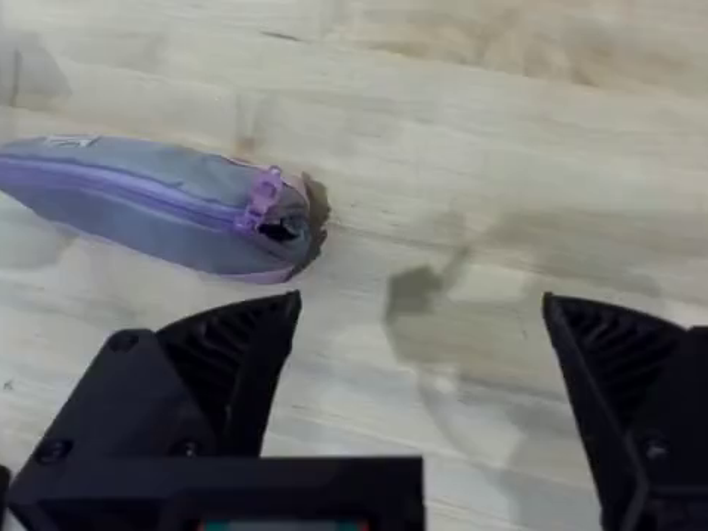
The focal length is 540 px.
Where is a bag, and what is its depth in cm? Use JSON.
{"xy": [145, 207], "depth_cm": 32.8}
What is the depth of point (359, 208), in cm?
40.3
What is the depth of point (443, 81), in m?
0.393
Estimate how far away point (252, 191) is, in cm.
33.4
